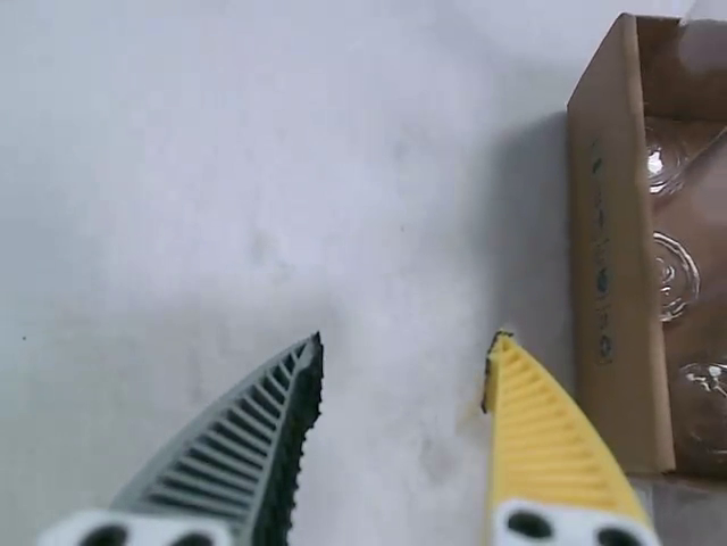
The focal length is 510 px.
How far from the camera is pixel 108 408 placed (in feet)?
0.599

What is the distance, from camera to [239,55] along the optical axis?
244 mm

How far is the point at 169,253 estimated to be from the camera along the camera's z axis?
0.205 metres

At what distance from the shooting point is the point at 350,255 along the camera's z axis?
20.5 centimetres

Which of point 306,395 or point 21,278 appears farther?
point 21,278

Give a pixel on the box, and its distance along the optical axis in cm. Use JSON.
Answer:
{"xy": [602, 284], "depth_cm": 17.0}

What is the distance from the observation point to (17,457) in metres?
0.176

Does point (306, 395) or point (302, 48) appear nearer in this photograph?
point (306, 395)

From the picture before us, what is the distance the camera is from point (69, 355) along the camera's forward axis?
0.622 ft

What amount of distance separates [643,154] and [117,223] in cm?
19.5

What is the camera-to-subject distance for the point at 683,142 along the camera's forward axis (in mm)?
216

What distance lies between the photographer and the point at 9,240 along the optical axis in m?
0.207

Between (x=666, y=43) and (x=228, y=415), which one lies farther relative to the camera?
(x=666, y=43)

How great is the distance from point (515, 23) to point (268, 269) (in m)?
0.171

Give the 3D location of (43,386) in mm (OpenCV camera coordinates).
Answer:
(-116, 40, 185)

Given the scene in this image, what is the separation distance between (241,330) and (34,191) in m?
0.109

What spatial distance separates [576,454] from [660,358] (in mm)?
60

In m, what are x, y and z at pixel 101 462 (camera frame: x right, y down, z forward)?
(-0.090, 0.064, 0.176)
